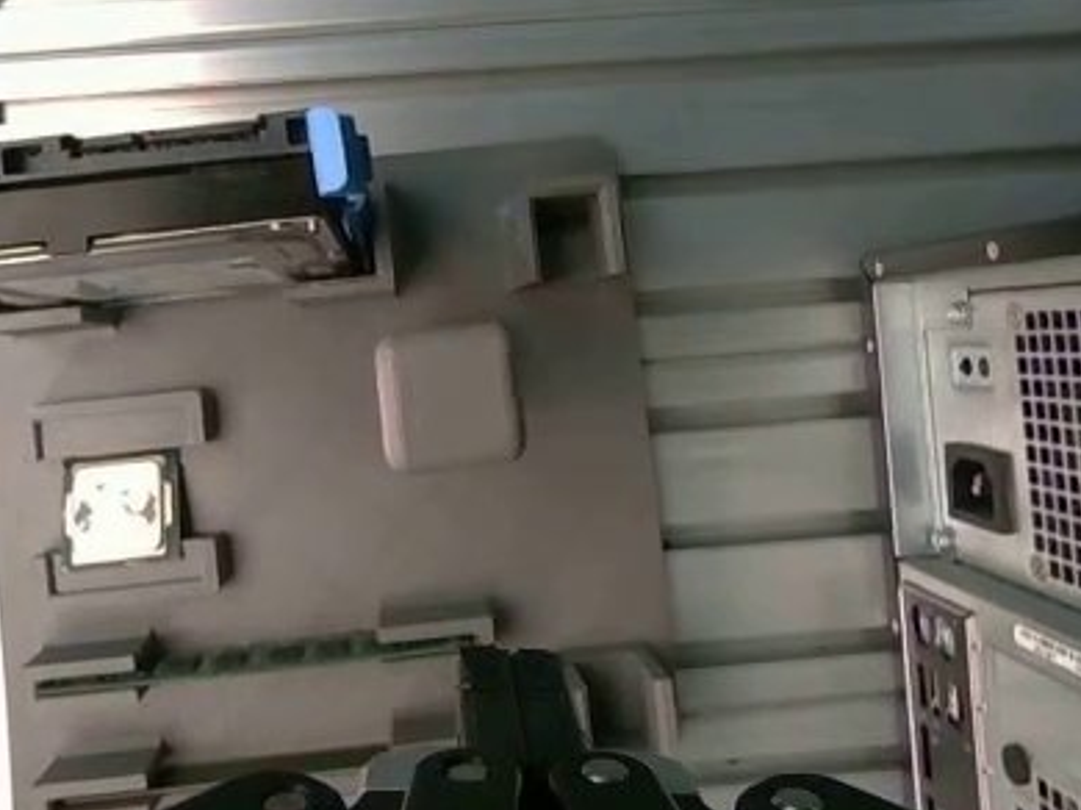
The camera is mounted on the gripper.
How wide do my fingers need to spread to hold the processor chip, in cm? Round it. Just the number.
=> 4
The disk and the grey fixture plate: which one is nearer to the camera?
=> disk
